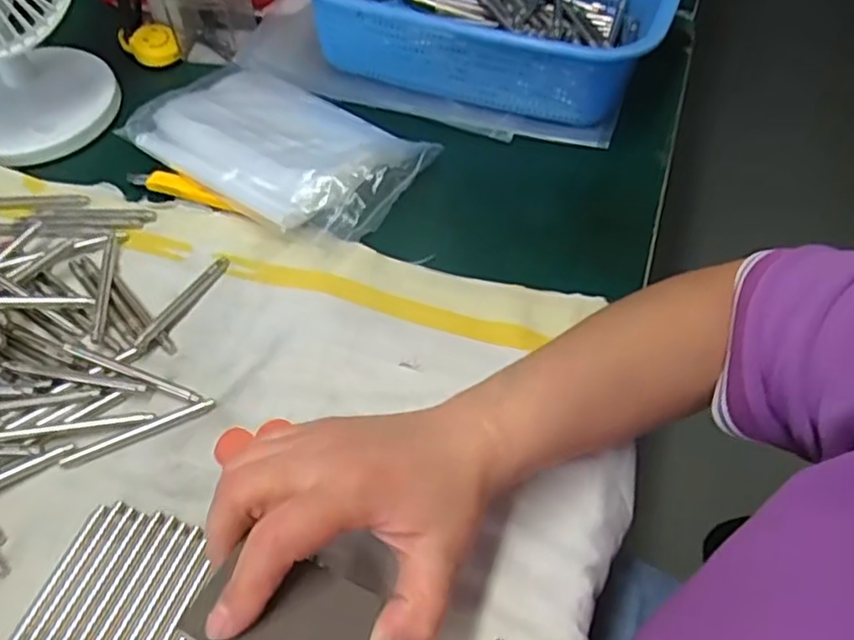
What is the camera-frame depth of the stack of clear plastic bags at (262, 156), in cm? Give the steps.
Edge pixels: (139, 108), (388, 213)
Physical span parallel to the image plane ~ 20.2 cm
Apparent span = sqrt((388 - 139)**2 + (213 - 108)**2) = 270 px
Focal length ~ 670 px
Depth = focal length * physical span / apparent span = 670 * 20.2 / 270 = 50.1 cm
